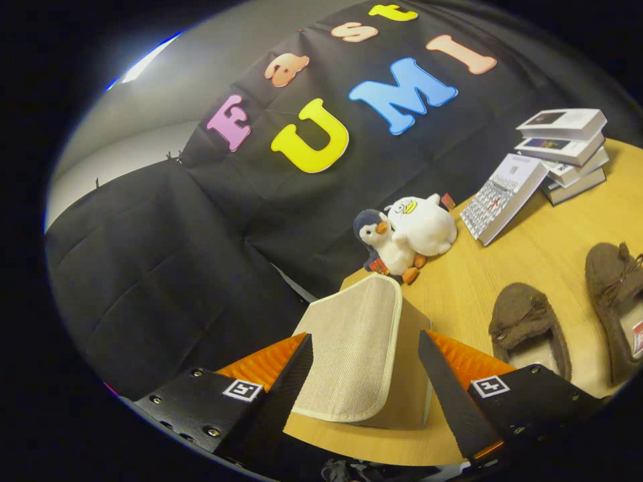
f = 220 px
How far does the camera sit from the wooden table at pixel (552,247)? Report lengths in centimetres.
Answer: 21.3 centimetres
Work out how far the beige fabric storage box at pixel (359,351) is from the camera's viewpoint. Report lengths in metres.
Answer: 0.203 metres
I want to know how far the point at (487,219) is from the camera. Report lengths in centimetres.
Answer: 37.2 centimetres
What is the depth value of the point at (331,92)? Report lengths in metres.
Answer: 0.697 metres
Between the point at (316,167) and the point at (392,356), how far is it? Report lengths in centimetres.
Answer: 84.4 centimetres
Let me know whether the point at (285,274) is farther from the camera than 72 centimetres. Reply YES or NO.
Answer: YES
